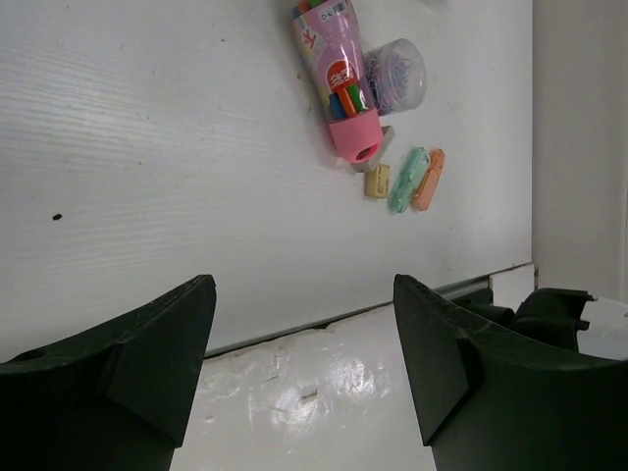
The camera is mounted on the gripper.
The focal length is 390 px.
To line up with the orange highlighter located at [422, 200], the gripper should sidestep right.
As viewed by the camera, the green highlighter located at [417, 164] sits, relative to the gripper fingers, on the right.
